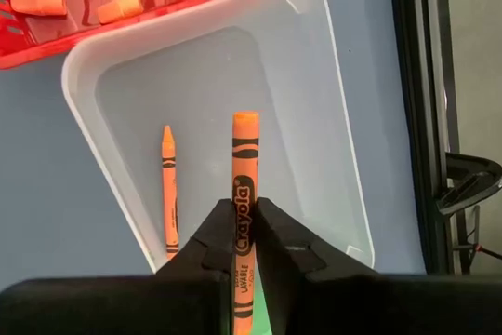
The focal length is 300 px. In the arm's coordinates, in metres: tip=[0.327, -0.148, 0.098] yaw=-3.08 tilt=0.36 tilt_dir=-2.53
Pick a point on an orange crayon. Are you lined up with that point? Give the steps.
Orange crayon: at (244, 158)
Spot straight below the gripper: (186, 169)
Offset right in the image ≈ -0.004 m
Offset up in the image ≈ 0.023 m
Image right, in the arm's axes = (cos(yaw), sin(yaw)) = (cos(-3.08), sin(-3.08)) = (-0.998, -0.062)
Image up, in the arm's axes = (-sin(yaw), cos(yaw)) = (0.062, -0.998)
Move = offset right · image right + offset up · image up = -0.004 · (-0.998, -0.062) + 0.023 · (0.062, -0.998) = (0.005, -0.023) m
Goal = tip + move = (0.327, -0.148) + (0.005, -0.023) = (0.332, -0.171) m
Distance to move = √(0.005² + (-0.023)²) = 0.024 m
Lined up (within 0.02 m)? 0.024 ≥ 0.02, so no
